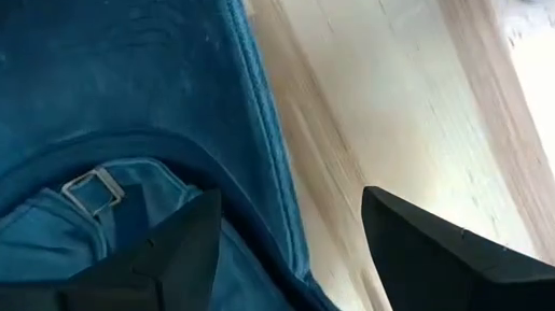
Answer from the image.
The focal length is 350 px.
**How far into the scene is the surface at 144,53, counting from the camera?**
roughly 136 millimetres

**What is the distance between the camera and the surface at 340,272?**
roughly 163 millimetres

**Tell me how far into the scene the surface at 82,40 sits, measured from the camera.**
roughly 139 millimetres

